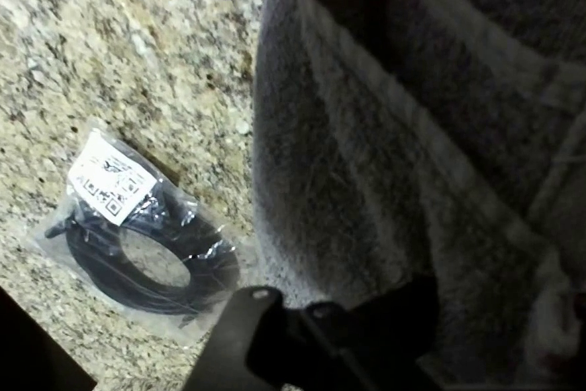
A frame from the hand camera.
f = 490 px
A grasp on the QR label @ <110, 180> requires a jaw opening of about 2.1 in.
